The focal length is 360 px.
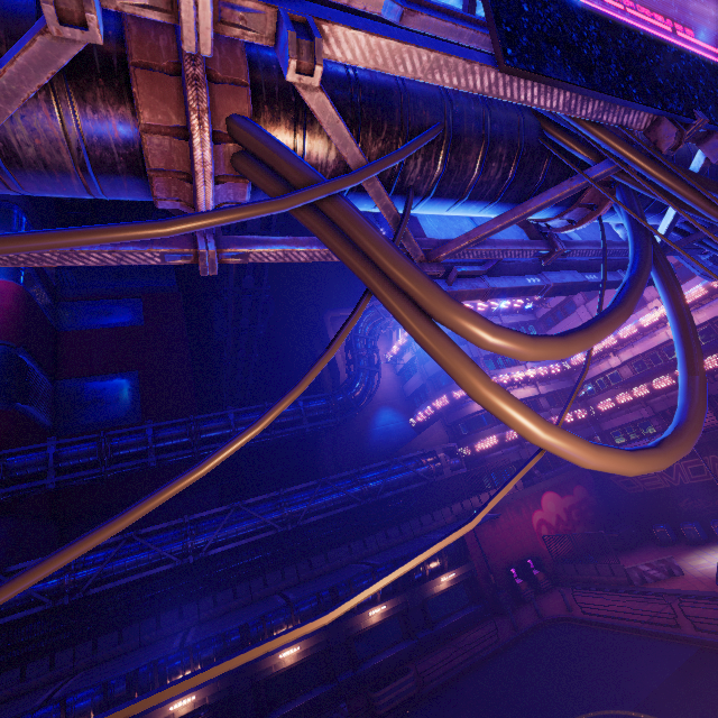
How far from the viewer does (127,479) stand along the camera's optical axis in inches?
1174

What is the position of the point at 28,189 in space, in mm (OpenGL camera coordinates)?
(-2470, 1271, -2684)

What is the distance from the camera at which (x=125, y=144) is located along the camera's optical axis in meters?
2.55

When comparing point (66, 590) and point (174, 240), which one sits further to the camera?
point (66, 590)

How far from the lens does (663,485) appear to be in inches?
1001

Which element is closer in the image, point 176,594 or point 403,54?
point 403,54

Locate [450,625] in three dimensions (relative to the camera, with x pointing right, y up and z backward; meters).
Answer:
(5.50, -16.03, -21.59)

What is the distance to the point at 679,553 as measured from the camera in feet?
72.6

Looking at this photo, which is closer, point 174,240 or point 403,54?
point 403,54

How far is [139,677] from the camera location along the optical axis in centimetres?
1664

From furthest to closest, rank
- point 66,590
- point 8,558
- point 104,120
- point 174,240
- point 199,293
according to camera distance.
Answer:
point 199,293 > point 8,558 > point 66,590 > point 174,240 > point 104,120

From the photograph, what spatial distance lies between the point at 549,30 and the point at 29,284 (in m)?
39.4

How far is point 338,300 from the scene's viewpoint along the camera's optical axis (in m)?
70.4

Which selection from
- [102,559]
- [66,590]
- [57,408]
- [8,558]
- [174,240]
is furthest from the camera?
[57,408]

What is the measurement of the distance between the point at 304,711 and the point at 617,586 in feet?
59.5

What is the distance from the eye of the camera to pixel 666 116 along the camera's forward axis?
3672mm

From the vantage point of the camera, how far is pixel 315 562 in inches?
821

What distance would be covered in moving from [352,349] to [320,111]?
28664 mm

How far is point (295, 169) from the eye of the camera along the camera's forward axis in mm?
2617

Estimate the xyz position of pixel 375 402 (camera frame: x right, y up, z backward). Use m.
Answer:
(1.70, -4.51, -37.47)

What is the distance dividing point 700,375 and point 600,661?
18.0m

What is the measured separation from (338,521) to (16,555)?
18.2m

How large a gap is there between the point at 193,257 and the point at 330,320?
37.2 metres
